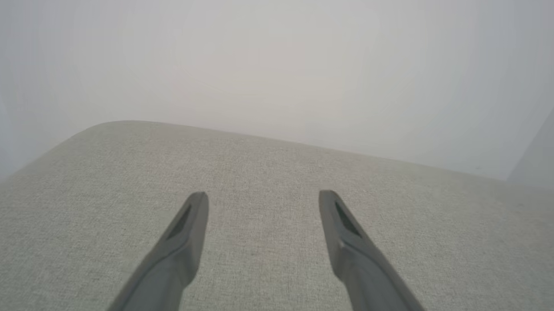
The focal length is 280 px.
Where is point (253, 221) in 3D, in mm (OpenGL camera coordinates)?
(-25, -72, -297)

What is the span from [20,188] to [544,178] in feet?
3.881

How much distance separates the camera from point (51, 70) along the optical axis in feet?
2.185

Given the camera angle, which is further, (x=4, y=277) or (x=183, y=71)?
(x=183, y=71)

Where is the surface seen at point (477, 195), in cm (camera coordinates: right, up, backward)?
(31.8, -6.4, -44.1)

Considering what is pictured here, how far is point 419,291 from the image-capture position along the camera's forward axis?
0.252 m

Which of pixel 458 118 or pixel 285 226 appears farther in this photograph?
pixel 458 118

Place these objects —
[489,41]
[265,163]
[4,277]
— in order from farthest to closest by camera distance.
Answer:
[489,41] → [265,163] → [4,277]

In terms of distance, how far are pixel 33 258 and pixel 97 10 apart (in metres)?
0.598

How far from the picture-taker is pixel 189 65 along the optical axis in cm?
66.0

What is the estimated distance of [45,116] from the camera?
718 mm

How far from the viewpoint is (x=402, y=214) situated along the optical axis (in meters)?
0.351

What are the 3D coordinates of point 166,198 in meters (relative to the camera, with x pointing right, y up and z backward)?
(-0.125, -0.049, -0.309)

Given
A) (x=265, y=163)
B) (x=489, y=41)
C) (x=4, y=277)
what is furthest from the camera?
(x=489, y=41)

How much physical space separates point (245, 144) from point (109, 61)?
441 mm

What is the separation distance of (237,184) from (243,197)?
0.094ft

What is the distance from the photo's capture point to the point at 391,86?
67.5 centimetres

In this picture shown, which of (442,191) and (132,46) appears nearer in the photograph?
(442,191)

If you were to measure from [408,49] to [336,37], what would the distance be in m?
0.166

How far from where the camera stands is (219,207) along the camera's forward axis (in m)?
0.309

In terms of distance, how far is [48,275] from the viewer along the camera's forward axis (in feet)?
0.684

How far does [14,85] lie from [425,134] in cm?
106.4

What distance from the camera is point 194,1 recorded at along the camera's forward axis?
23.76 inches
